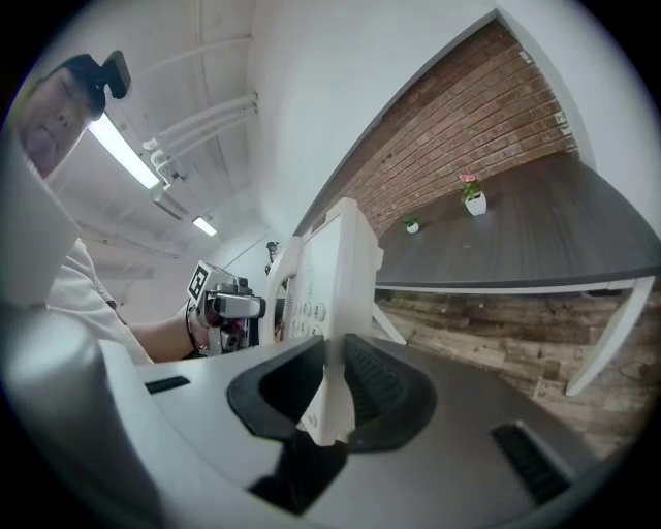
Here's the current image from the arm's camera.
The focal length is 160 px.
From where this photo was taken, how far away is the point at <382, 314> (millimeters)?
about 1009mm

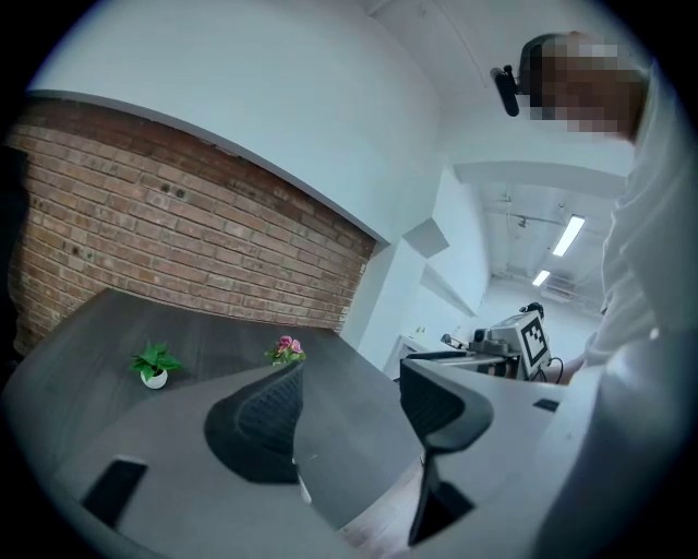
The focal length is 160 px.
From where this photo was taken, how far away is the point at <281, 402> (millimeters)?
about 65mm

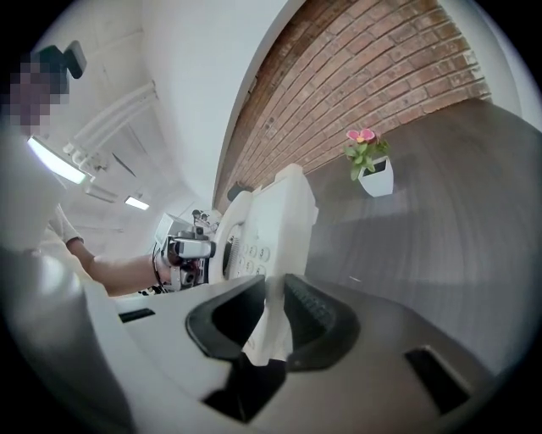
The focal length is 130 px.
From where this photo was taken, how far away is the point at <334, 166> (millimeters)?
about 607mm

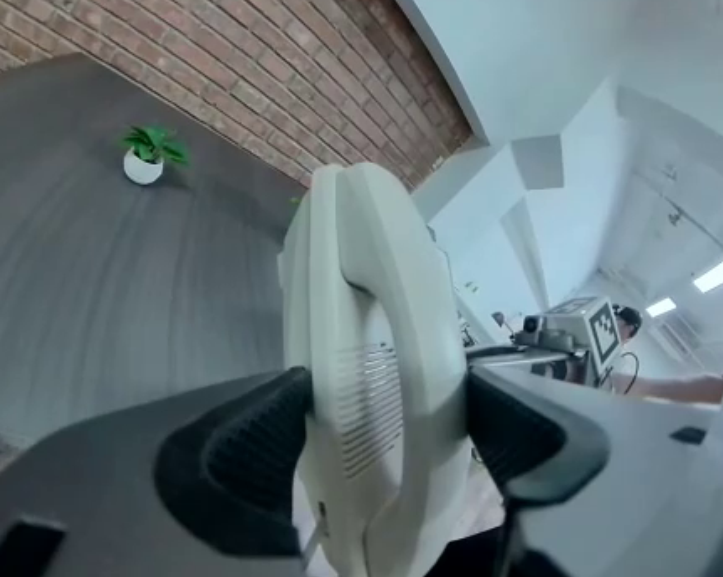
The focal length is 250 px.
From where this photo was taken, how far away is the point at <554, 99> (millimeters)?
about 687mm

